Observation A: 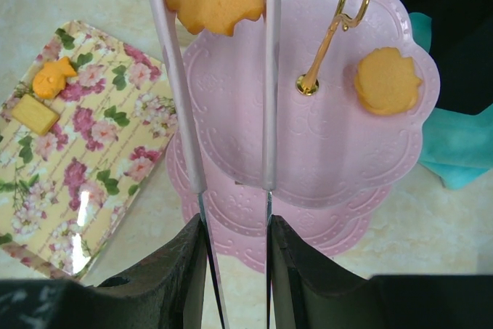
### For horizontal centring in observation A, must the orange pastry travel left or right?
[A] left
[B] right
[B]

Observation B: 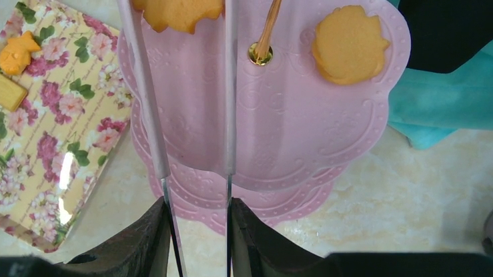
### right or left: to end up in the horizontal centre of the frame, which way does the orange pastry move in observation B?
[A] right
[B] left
[A]

